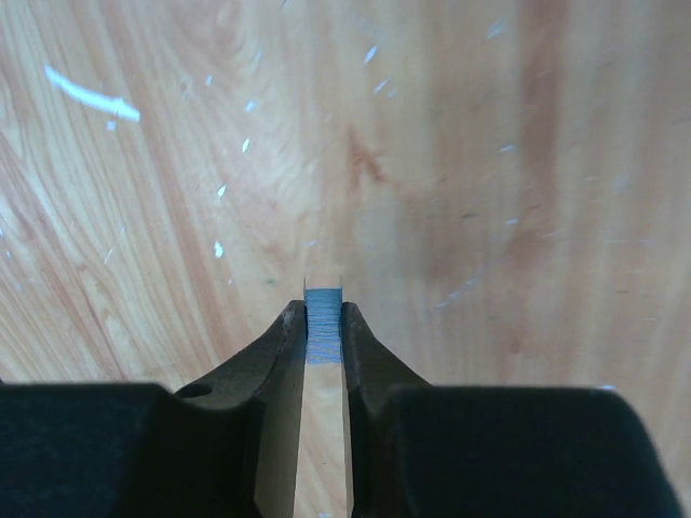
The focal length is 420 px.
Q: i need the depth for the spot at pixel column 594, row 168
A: The spot at pixel column 594, row 168 sits about 15.4 cm away.
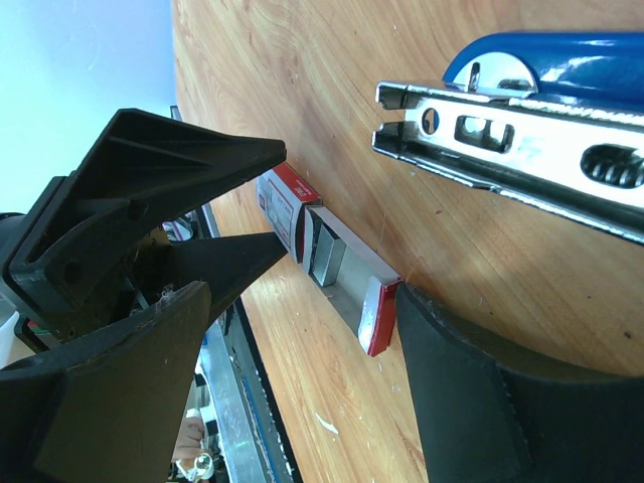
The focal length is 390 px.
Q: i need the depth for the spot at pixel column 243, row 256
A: The spot at pixel column 243, row 256 sits about 23.6 cm away.
